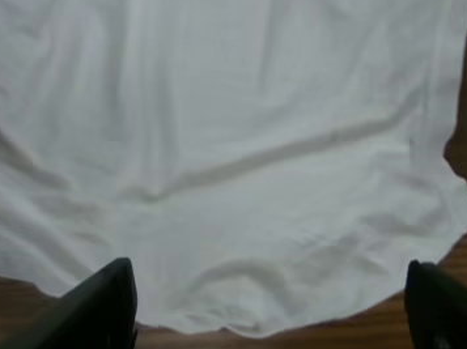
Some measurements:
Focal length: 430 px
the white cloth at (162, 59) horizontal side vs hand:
left
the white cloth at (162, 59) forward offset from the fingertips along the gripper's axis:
8.6 inches
